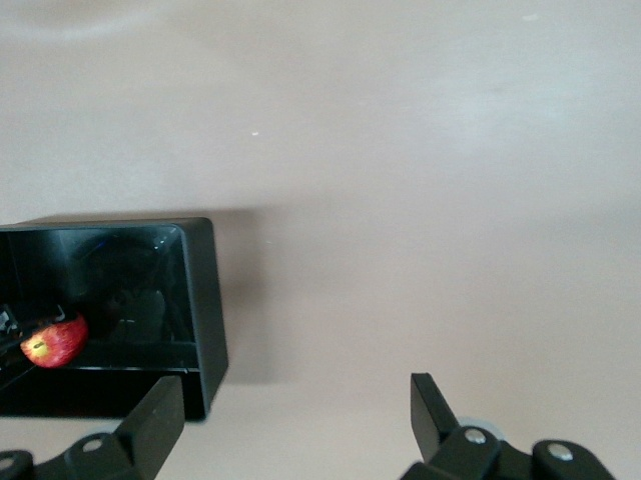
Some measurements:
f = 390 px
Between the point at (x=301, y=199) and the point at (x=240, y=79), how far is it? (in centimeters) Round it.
Approximately 16 cm
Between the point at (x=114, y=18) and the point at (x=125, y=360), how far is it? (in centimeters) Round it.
Approximately 45 cm
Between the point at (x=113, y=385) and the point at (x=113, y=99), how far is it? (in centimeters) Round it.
Approximately 37 cm
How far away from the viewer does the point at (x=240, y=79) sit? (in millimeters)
Approximately 466 mm
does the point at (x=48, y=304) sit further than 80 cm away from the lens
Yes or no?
No
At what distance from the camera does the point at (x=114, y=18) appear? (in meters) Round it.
Approximately 0.47 m
